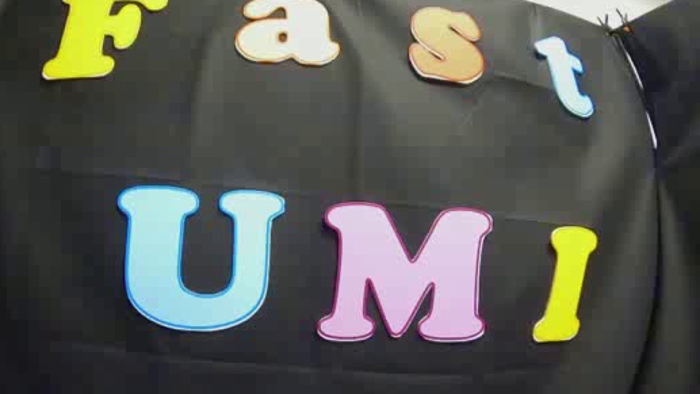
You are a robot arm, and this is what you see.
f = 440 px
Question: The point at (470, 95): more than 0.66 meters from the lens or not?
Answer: Yes.

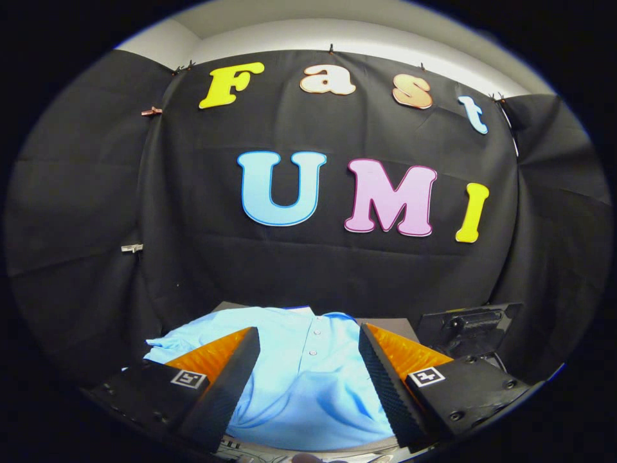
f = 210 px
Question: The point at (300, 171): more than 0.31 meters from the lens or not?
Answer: Yes.

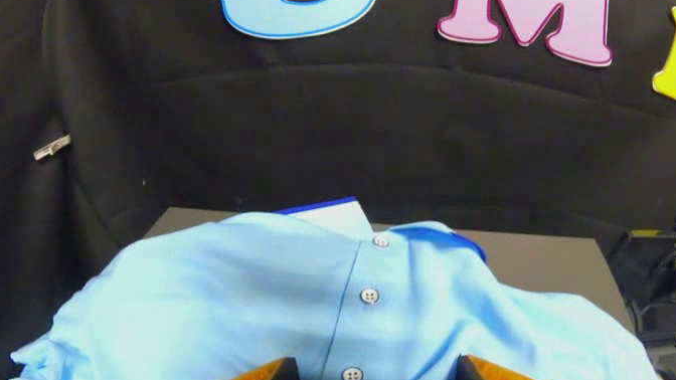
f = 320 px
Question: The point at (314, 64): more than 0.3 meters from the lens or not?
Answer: Yes.

